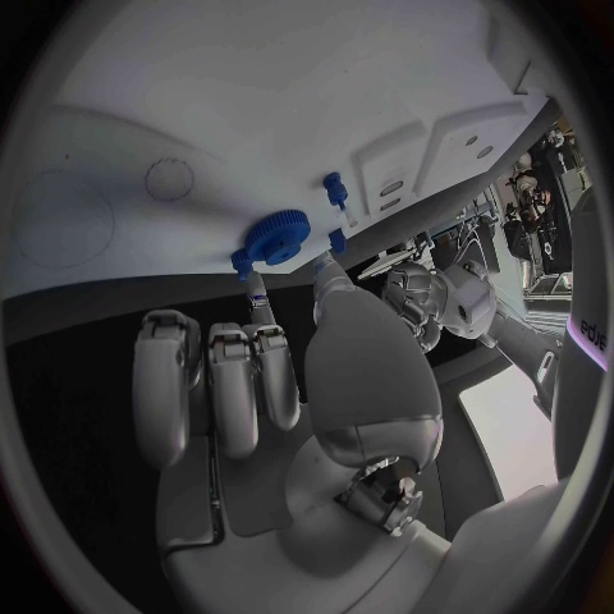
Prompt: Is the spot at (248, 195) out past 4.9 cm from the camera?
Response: Yep.

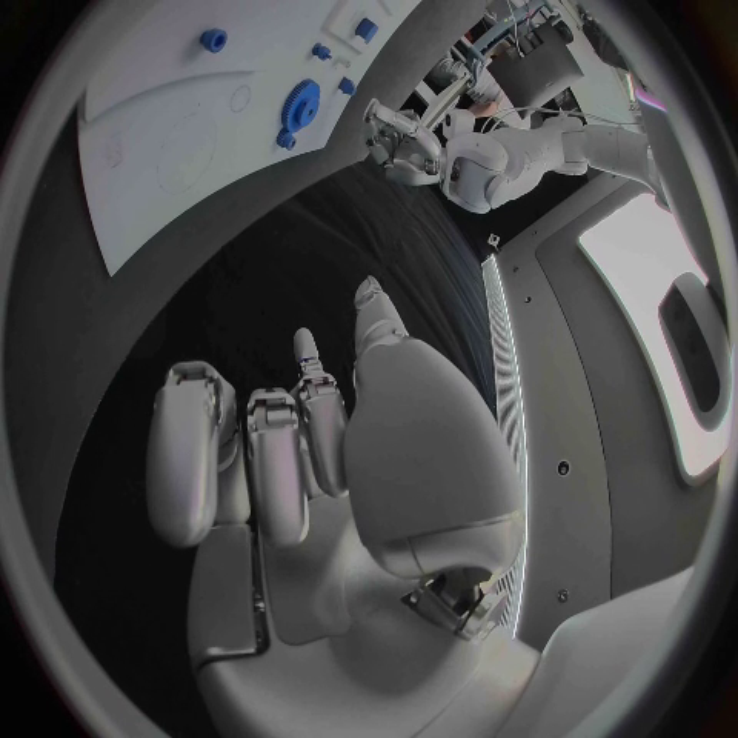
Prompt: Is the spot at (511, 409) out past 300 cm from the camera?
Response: Nope.

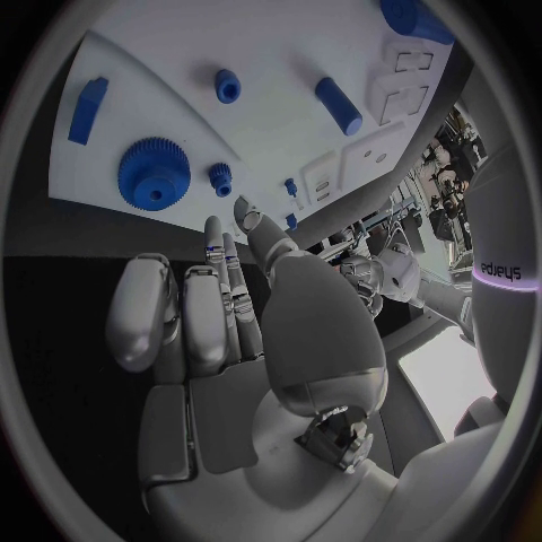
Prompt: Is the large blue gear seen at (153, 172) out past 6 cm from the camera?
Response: Yep.

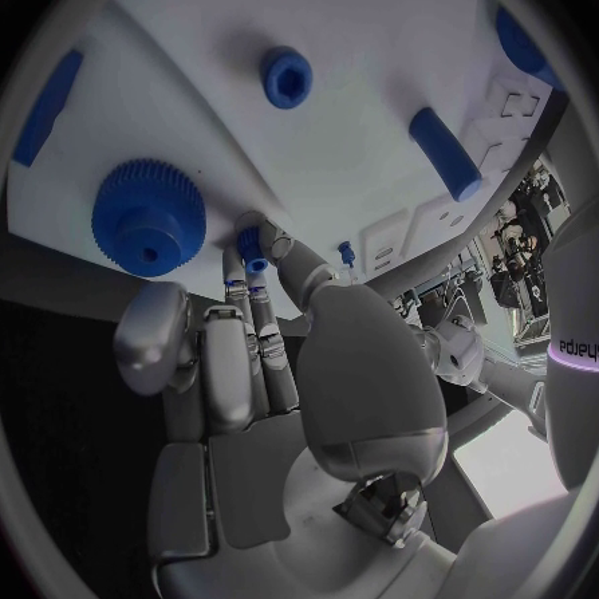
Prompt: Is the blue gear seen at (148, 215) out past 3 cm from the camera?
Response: Yep.

